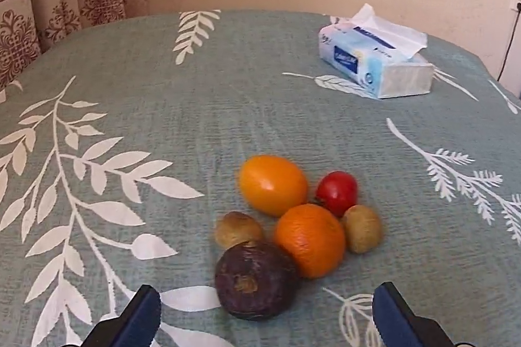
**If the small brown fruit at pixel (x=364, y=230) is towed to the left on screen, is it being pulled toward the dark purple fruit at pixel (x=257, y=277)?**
yes

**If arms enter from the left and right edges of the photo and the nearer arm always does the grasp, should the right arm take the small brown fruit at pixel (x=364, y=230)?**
yes

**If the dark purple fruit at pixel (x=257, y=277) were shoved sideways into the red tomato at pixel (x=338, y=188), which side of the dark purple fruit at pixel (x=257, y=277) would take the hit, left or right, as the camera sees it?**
right

